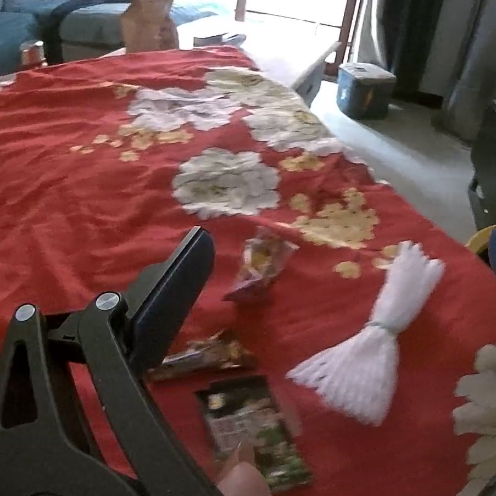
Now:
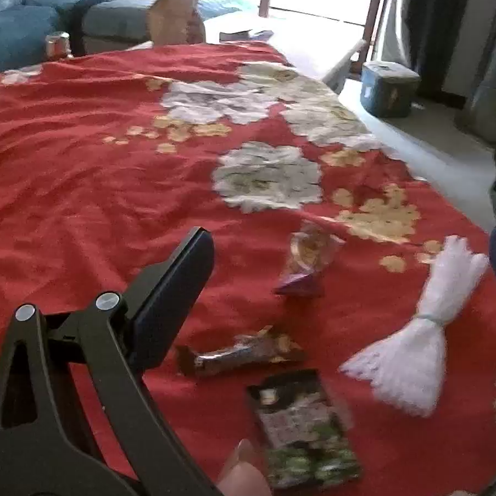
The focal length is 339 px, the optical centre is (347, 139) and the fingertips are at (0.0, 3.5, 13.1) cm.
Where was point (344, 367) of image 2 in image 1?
[290, 374]
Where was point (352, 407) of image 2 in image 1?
[300, 414]
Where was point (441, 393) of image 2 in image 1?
[392, 402]
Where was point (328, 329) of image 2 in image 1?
[279, 336]
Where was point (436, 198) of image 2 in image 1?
[398, 202]
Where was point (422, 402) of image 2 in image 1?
[369, 412]
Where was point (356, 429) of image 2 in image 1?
[304, 436]
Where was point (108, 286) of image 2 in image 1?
[73, 292]
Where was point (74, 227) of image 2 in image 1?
[41, 235]
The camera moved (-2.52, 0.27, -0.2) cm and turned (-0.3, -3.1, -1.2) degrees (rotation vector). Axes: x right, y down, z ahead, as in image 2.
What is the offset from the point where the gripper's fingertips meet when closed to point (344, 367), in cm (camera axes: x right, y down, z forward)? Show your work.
Match in image 1: (290, 374)
Lens distortion: too large to triangulate
Estimated depth ≈ 16.4 cm
Right of the camera ≈ -0.2 cm
Down from the camera ≈ 13.2 cm
From the fingertips = (right, down, depth) - fingertips = (-0.2, 13.2, 16.4) - (0.0, 3.5, 13.1) = (-0.2, 9.7, 3.3) cm
Would closing now pinch that exact spot? no
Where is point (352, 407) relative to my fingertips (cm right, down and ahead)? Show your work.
Match in image 1: (300, 414)
Lens distortion: too large to triangulate
Estimated depth ≈ 15.7 cm
Right of the camera ≈ 0.3 cm
Down from the camera ≈ 16.1 cm
From the fingertips = (right, down, depth) - fingertips = (0.3, 16.1, 15.7) - (0.0, 3.5, 13.1) = (0.3, 12.6, 2.6) cm
Would closing now pinch that exact spot? no
